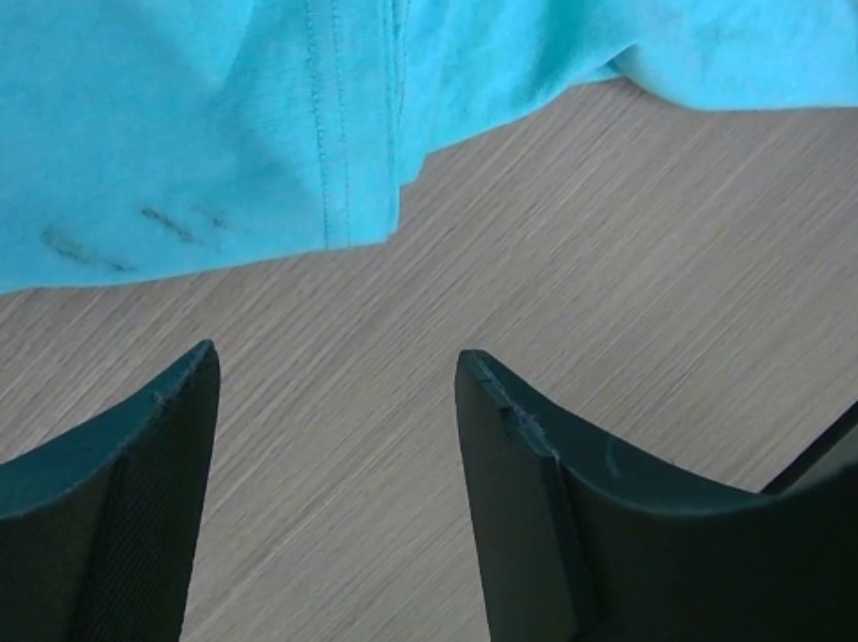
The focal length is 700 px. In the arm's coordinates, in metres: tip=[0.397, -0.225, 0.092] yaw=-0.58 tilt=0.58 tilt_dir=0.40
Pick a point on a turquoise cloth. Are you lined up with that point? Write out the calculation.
Turquoise cloth: pixel (84, 61)
Going straight down, the gripper lands at: (275, 262)
Gap right in the picture ≈ -0.044 m
Gap up in the picture ≈ 0.056 m
Picture right, in the arm's axes = (cos(yaw), sin(yaw)) = (cos(-0.58), sin(-0.58)) = (0.836, -0.548)
Picture up, in the arm's axes = (-sin(yaw), cos(yaw)) = (0.548, 0.836)
Move = gap right * picture right + gap up * picture up = -0.044 * (0.836, -0.548) + 0.056 * (0.548, 0.836) = (-0.006, 0.071) m
New position = tip + move = (0.397, -0.225) + (-0.006, 0.071) = (0.391, -0.154) m
Distance to move = sqrt((-0.006)^2 + 0.071^2) = 0.071 m
Lined up (within 0.02 m)? 0.071 >= 0.02, so no
